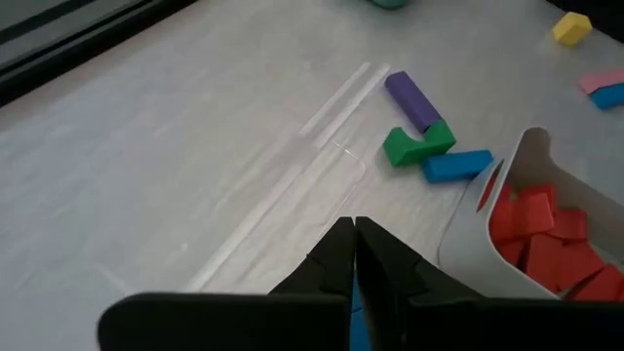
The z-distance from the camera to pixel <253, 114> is 32.7 cm.
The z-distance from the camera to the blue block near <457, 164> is 32.2 cm.
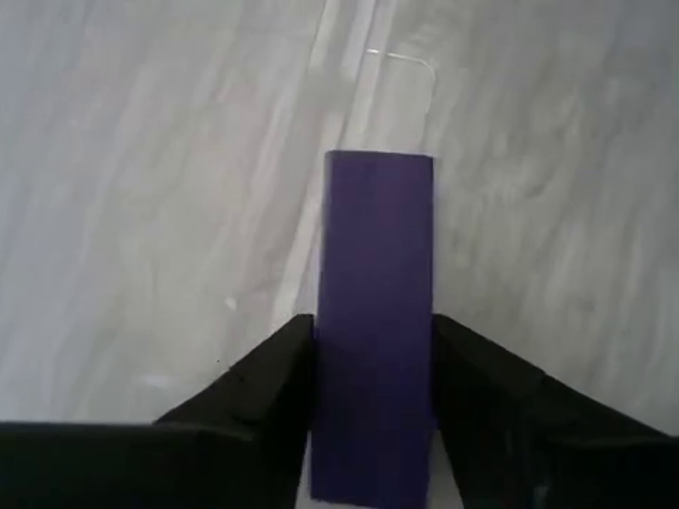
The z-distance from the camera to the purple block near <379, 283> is 9.7 cm.
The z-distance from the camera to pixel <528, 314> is 11.1 cm.
